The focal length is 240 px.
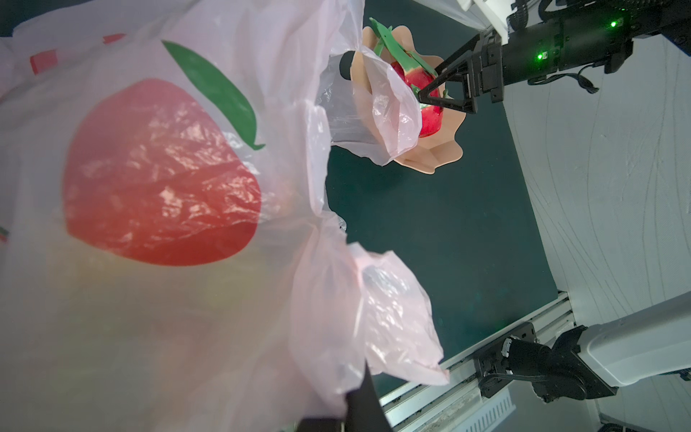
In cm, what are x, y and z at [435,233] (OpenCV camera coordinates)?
(17.1, 3.7, 44.1)

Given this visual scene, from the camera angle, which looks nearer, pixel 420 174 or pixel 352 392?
pixel 352 392

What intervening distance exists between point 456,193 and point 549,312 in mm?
365

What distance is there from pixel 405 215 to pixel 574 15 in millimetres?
293

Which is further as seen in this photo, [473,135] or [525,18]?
[473,135]

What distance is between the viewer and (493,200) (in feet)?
1.80

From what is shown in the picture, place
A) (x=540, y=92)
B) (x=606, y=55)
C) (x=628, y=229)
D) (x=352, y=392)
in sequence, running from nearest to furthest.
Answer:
1. (x=352, y=392)
2. (x=606, y=55)
3. (x=628, y=229)
4. (x=540, y=92)

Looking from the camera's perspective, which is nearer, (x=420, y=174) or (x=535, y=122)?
(x=420, y=174)

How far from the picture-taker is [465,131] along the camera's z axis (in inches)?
21.66

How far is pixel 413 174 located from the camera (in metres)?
0.44

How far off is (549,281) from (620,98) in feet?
1.32

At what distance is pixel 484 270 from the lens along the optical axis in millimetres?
484

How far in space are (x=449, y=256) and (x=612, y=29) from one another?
33.1 centimetres

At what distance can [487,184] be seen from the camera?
550 mm

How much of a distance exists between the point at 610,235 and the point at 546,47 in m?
0.51

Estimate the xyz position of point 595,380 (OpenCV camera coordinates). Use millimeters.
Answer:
(352, 220, 334)

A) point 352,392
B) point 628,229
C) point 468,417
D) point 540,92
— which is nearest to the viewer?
point 352,392

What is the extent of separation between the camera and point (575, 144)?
57.0 cm

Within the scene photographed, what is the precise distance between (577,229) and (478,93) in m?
0.52

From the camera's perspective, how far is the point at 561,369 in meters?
0.36

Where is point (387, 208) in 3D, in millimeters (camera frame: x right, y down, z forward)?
(76, -4, 400)

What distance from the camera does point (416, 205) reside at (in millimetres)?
431

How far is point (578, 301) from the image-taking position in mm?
598
